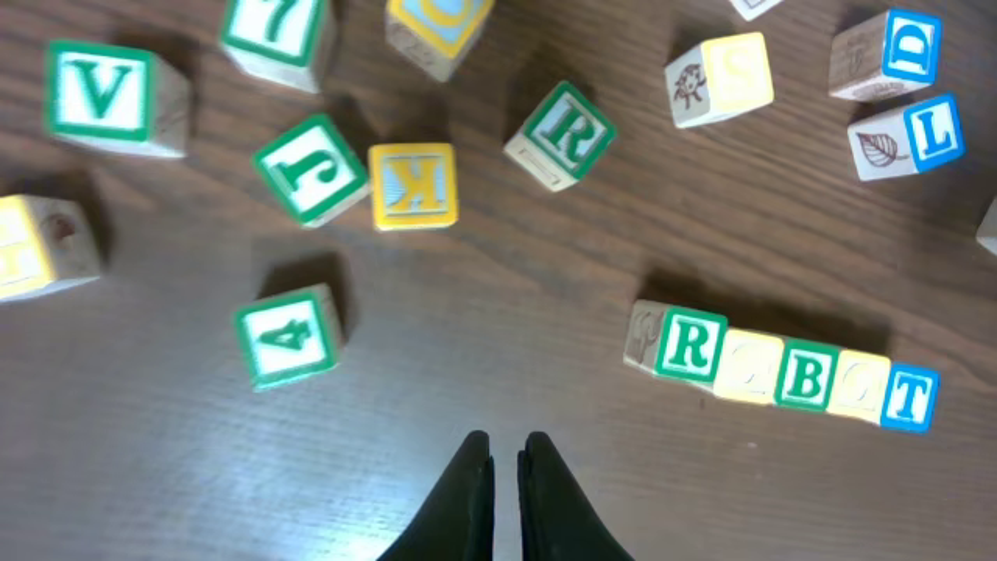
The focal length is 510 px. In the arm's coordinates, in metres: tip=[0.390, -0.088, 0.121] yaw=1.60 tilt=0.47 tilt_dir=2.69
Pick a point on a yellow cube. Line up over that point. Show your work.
Yellow cube: pixel (413, 169)
Spot straight below the gripper: (430, 346)
Error right in the image: about -0.010 m
Error up in the image: about 0.071 m
Image right, in the arm's axes = (cos(yaw), sin(yaw)) = (cos(1.60), sin(1.60)) = (-0.029, 1.000)
Image up, in the arm's axes = (-sin(yaw), cos(yaw)) = (-1.000, -0.029)
Move = error right * image right + error up * image up = -0.010 * (-0.029, 1.000) + 0.071 * (-1.000, -0.029) = (-0.071, -0.012) m
Target = tip + move = (0.390, -0.088) + (-0.071, -0.012) = (0.319, -0.100) m
Distance to move = sqrt((-0.071)^2 + (-0.012)^2) = 0.072 m
Lined up to begin with (within 0.02 m)? 0.072 >= 0.02, so no
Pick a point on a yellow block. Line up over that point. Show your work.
Yellow block: pixel (753, 349)
Spot straight below the gripper: (430, 346)
Error right in the image: about 0.137 m
Error up in the image: about -0.001 m
Image right, in the arm's axes = (cos(yaw), sin(yaw)) = (cos(1.60), sin(1.60)) = (-0.029, 1.000)
Image up, in the arm's axes = (-sin(yaw), cos(yaw)) = (-1.000, -0.029)
Move = error right * image right + error up * image up = 0.137 * (-0.029, 1.000) + (-0.001) * (-1.000, -0.029) = (-0.003, 0.137) m
Target = tip + move = (0.390, -0.088) + (-0.003, 0.137) = (0.387, 0.049) m
Distance to move = sqrt((-0.003)^2 + 0.137^2) = 0.137 m
Lined up to begin with (within 0.02 m)? 0.137 >= 0.02, so no
